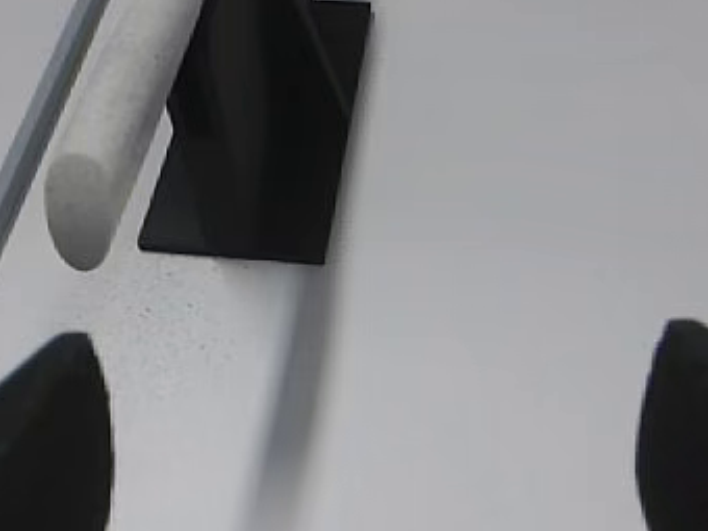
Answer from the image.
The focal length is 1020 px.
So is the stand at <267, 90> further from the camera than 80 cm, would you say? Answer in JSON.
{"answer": false}
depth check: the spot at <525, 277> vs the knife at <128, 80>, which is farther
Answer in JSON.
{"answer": "spot at <525, 277>"}
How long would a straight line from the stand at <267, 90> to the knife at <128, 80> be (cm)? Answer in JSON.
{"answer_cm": 14.2}
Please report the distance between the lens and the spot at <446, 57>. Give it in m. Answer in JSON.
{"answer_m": 0.481}
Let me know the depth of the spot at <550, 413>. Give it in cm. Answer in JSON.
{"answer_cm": 37.9}
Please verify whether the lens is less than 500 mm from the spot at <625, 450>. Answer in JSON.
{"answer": true}
